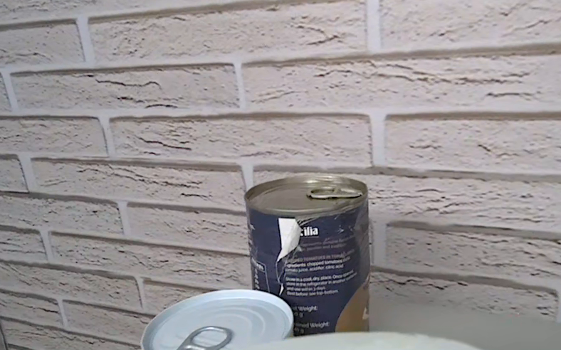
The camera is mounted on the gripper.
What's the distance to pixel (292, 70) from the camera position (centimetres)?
Roughly 45 centimetres
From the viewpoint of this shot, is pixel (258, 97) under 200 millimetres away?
No
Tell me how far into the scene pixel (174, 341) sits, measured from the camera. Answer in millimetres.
Roughly 234 millimetres
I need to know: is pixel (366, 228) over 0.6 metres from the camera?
No
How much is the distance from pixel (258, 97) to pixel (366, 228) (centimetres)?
Roughly 23 centimetres
